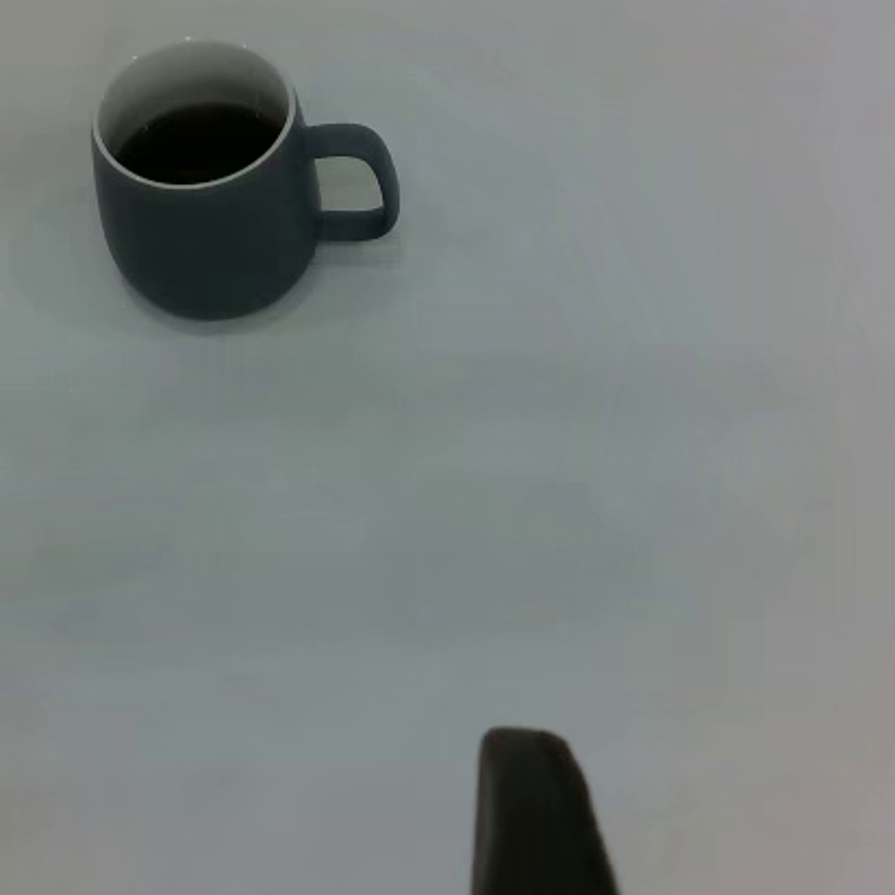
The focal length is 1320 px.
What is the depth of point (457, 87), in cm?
63.1
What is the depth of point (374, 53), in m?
0.65
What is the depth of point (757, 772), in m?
0.46
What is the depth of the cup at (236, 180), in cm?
55.2
